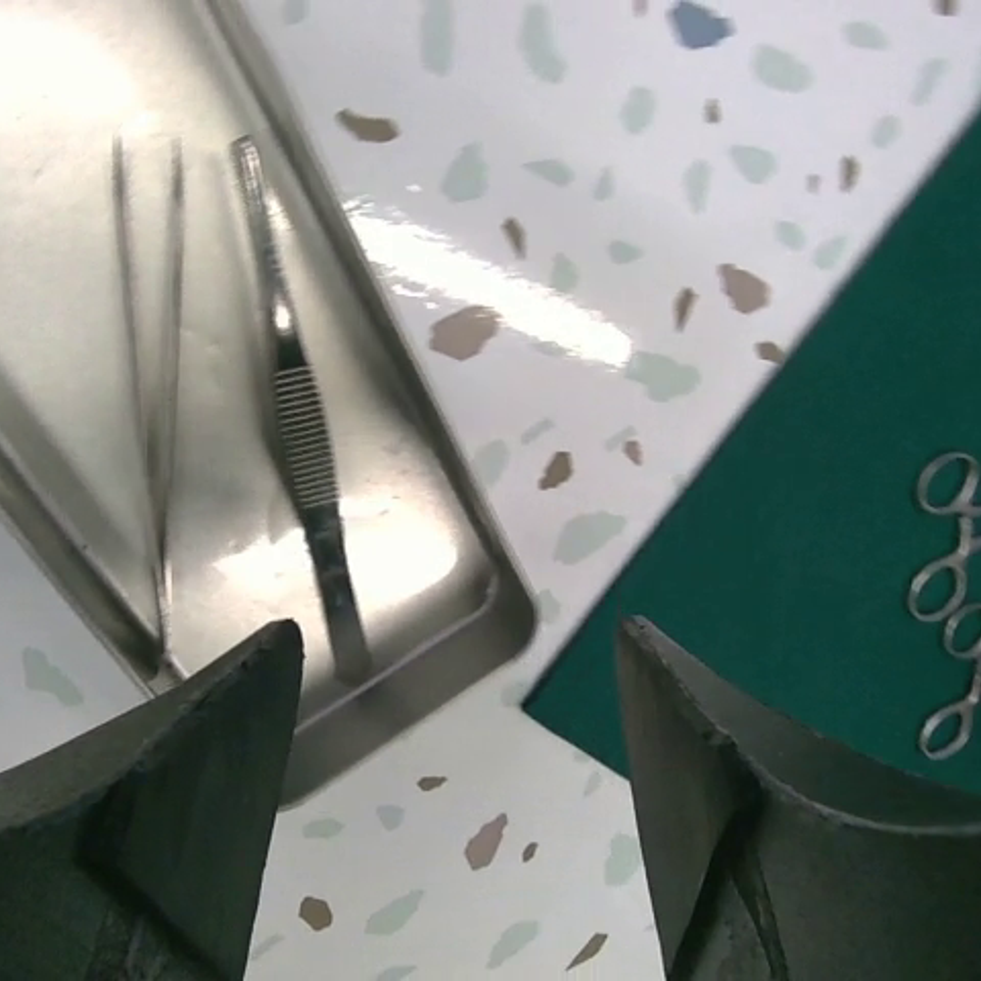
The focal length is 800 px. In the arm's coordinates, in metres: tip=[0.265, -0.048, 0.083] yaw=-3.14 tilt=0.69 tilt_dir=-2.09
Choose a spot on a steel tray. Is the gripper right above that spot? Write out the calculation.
Steel tray: pixel (41, 246)
Spot straight below the gripper: (367, 525)
Error right in the image ≈ -0.069 m
Error up in the image ≈ 0.069 m
Image right, in the arm's axes = (cos(yaw), sin(yaw)) = (cos(-3.14), sin(-3.14)) = (-1.000, -0.002)
Image up, in the arm's axes = (-sin(yaw), cos(yaw)) = (0.002, -1.000)
Move = error right × image right + error up × image up = -0.069 × (-1.000, -0.002) + 0.069 × (0.002, -1.000) = (0.069, -0.069) m
Target = tip + move = (0.265, -0.048) + (0.069, -0.069) = (0.334, -0.117) m
Length of the move = √(0.069² + (-0.069)²) = 0.098 m
Lined up (within 0.02 m)? 0.098 ≥ 0.02, so no
